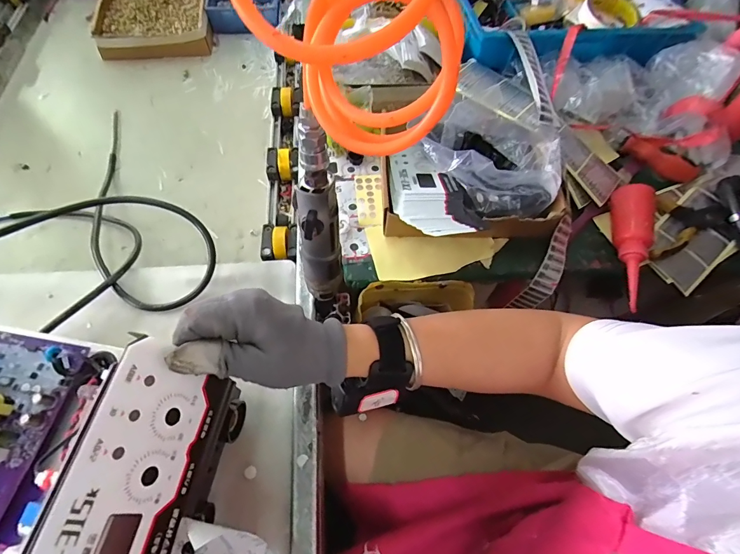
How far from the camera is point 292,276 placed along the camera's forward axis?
46.5 cm

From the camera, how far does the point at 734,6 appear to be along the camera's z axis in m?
0.483

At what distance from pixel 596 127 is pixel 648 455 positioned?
1.696 ft

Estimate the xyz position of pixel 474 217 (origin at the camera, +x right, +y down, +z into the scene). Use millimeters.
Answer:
(122, -69, 445)

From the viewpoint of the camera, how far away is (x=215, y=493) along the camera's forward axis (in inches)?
14.08

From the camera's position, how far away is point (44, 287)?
455 millimetres

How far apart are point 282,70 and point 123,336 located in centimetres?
54.3

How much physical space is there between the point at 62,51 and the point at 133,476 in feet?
3.058

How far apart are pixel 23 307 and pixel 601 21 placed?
34.83 inches

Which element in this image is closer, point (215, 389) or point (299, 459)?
point (215, 389)

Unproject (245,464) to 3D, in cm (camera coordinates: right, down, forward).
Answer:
(-12.2, 18.4, 37.2)

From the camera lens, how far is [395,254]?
18.75 inches

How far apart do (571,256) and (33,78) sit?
99.8 centimetres

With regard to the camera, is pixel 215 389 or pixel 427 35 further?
pixel 427 35

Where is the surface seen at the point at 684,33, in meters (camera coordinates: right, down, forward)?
(0.455, -0.353, 0.552)

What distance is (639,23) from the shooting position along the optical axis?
582 millimetres

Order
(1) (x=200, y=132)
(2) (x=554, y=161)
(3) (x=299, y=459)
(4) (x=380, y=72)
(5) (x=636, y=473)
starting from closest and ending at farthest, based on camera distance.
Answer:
(5) (x=636, y=473)
(3) (x=299, y=459)
(2) (x=554, y=161)
(4) (x=380, y=72)
(1) (x=200, y=132)

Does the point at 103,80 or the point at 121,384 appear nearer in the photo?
the point at 121,384

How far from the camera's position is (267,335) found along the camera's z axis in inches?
10.06

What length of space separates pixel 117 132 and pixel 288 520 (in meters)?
0.683

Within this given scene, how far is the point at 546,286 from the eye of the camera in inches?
18.98

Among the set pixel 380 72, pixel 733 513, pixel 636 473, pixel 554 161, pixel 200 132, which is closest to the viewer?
pixel 733 513

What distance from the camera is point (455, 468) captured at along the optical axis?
483 millimetres
